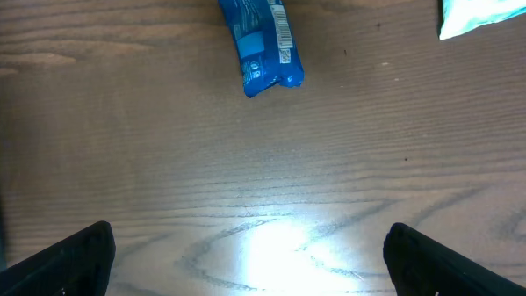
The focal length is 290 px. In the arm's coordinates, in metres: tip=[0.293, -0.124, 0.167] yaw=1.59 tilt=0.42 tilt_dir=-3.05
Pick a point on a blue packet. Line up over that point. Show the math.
Blue packet: at (251, 5)
Going straight down, the gripper lands at: (251, 167)
Gap right in the image ≈ -0.001 m
Gap up in the image ≈ 0.137 m
Image right, in the arm's axes = (cos(yaw), sin(yaw)) = (cos(1.59), sin(1.59)) = (-0.019, 1.000)
Image up, in the arm's axes = (-sin(yaw), cos(yaw)) = (-1.000, -0.019)
Move = gap right · image right + gap up · image up = -0.001 · (-0.019, 1.000) + 0.137 · (-1.000, -0.019) = (-0.137, -0.004) m
New position = tip + move = (0.293, -0.124) + (-0.137, -0.004) = (0.156, -0.128) m
Distance to move = √((-0.137)² + (-0.004)²) = 0.137 m
Lined up before moving (within 0.02 m)? 0.137 ≥ 0.02, so no
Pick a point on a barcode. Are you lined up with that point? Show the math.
Barcode: at (278, 13)
Going straight down, the gripper lands at: (251, 167)
Gap right in the image ≈ 0.021 m
Gap up in the image ≈ 0.132 m
Image right, in the arm's axes = (cos(yaw), sin(yaw)) = (cos(1.59), sin(1.59)) = (-0.019, 1.000)
Image up, in the arm's axes = (-sin(yaw), cos(yaw)) = (-1.000, -0.019)
Move = gap right · image right + gap up · image up = 0.021 · (-0.019, 1.000) + 0.132 · (-1.000, -0.019) = (-0.132, 0.018) m
New position = tip + move = (0.293, -0.124) + (-0.132, 0.018) = (0.161, -0.106) m
Distance to move = √((-0.132)² + 0.018²) = 0.133 m
Lined up (within 0.02 m)? 0.133 ≥ 0.02, so no
